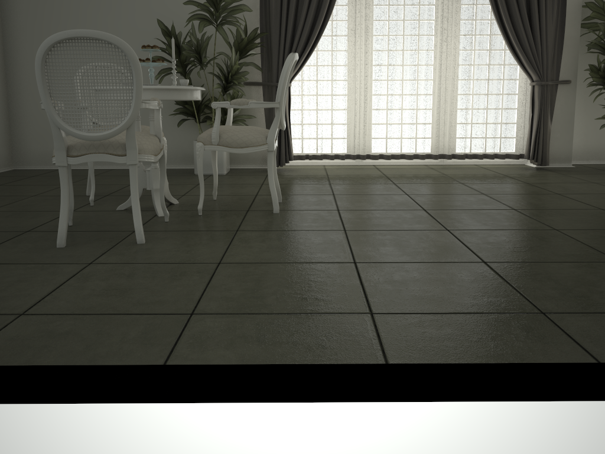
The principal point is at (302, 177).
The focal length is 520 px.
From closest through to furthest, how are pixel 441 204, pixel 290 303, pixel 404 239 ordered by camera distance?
pixel 290 303 → pixel 404 239 → pixel 441 204

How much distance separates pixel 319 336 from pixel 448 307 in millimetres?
509

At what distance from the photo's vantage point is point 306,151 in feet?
19.5

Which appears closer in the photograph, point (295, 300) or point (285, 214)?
point (295, 300)

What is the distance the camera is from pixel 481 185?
4586 millimetres

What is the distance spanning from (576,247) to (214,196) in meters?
2.45

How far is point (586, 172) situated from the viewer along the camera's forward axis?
18.0ft

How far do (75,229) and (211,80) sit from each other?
315 cm

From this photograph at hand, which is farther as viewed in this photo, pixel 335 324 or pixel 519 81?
pixel 519 81

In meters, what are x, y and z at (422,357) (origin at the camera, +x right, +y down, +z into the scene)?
(0.34, 0.51, 1.47)

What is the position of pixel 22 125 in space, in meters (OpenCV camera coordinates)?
(-3.19, -0.60, 5.93)

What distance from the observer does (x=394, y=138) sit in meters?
5.90

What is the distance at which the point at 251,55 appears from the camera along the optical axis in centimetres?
562

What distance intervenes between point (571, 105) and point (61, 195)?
541 cm

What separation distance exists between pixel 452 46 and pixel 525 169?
158cm

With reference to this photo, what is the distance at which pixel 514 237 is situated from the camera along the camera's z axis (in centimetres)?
279

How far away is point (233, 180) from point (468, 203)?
2231mm

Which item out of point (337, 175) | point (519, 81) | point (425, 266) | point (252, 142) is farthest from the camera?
point (519, 81)

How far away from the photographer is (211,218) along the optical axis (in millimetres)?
3309

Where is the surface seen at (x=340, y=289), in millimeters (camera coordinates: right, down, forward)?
(145, 433, 2015)

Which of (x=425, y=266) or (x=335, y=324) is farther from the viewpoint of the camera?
(x=425, y=266)

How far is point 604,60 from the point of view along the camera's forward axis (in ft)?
17.5

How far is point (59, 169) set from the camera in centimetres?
262
